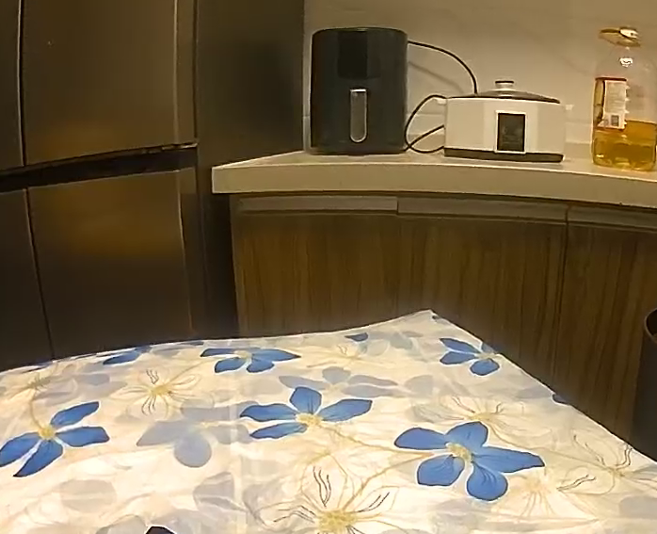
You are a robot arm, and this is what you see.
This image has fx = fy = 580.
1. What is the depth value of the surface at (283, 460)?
15.0 in
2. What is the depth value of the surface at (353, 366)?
22.5 in
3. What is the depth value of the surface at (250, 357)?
23.5 in
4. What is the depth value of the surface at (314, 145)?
54.5 in
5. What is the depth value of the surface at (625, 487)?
13.0 in
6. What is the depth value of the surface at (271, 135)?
54.4 in
